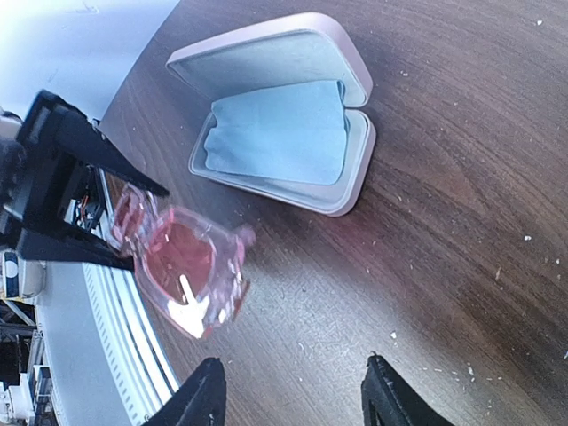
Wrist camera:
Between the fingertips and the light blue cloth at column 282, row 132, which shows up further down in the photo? In the photo, the fingertips appear further down.
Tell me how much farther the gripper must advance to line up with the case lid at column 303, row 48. That'd be 0.111 meters.
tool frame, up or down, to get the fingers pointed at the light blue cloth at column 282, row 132 It's up in the gripper's frame.
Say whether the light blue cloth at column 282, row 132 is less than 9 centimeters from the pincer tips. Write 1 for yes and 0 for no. 0
